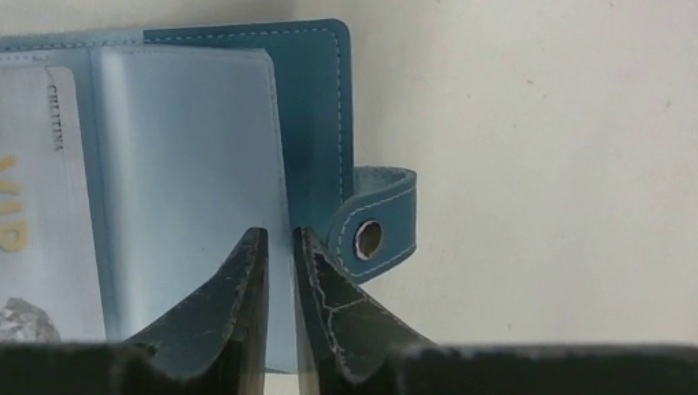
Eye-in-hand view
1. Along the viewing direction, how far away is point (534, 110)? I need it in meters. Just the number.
0.239
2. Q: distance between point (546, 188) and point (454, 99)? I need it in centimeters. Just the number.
5.9
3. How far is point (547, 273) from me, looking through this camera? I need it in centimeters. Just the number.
26.1
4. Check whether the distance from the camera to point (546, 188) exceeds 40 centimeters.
nope
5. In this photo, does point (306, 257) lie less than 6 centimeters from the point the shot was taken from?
nope
